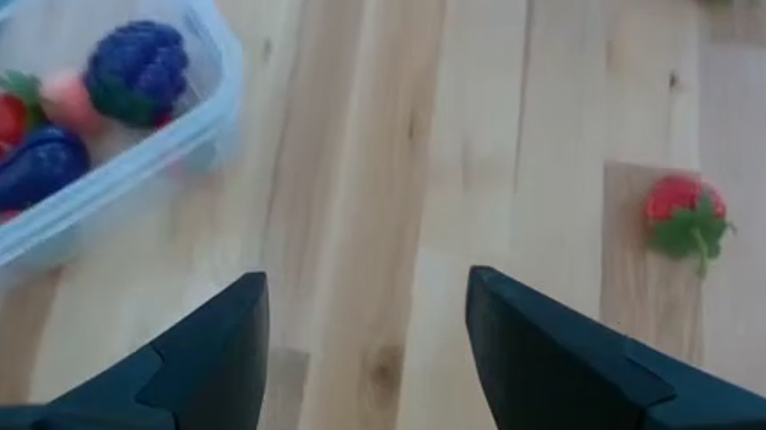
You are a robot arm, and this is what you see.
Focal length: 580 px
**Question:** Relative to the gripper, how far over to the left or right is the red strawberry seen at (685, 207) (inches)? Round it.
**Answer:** I'd say 6 inches right.

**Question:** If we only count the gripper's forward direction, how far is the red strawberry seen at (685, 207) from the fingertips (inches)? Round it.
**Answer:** About 5 inches, forward only.

